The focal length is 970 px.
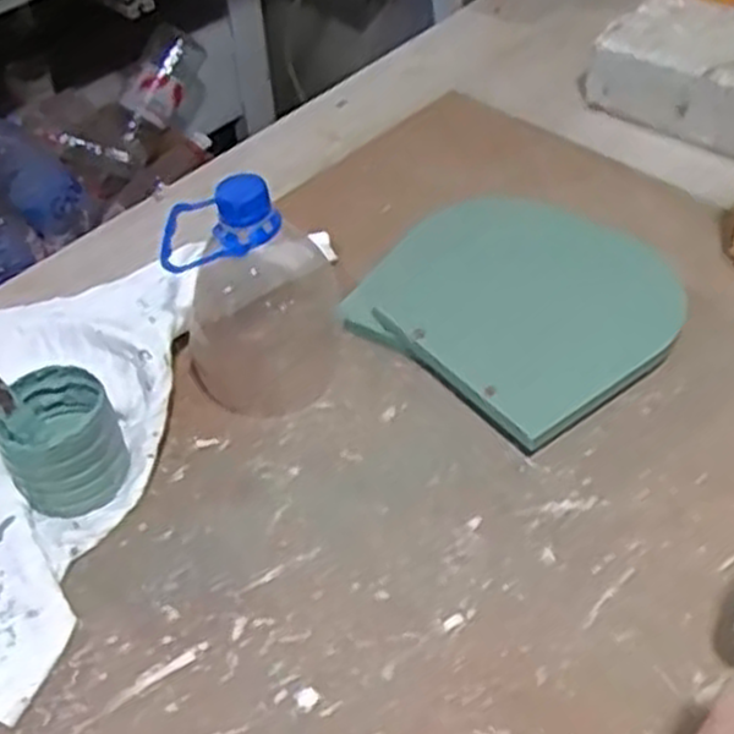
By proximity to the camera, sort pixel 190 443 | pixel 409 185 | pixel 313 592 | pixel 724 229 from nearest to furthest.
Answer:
pixel 313 592
pixel 190 443
pixel 724 229
pixel 409 185

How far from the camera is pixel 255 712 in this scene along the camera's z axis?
18.71 inches

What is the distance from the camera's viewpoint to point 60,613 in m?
0.509

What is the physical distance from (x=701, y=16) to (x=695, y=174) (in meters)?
0.127

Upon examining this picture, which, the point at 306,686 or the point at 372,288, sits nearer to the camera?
the point at 306,686

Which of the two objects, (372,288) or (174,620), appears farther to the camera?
(372,288)

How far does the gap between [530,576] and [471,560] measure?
0.105ft

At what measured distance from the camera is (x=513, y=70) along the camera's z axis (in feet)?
3.059

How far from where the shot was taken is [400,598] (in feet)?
1.694

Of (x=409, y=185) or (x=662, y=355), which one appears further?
(x=409, y=185)

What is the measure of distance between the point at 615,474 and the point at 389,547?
139 millimetres

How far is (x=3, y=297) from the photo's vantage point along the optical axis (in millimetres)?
711

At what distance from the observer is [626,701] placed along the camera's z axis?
47.0 cm

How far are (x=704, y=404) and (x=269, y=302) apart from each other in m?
0.283

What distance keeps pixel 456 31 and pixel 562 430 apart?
1.691 feet

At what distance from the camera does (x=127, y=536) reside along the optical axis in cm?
55.3

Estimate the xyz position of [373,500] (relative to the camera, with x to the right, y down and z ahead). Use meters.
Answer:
(0.004, 0.077, 0.559)

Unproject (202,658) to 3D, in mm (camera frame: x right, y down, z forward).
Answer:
(-85, 151, 498)

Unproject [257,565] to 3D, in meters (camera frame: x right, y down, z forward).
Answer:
(-0.061, 0.110, 0.536)

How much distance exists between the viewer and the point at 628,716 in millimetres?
464

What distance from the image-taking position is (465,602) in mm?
513

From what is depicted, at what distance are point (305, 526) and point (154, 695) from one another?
123mm

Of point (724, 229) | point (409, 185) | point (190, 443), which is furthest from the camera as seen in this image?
point (409, 185)
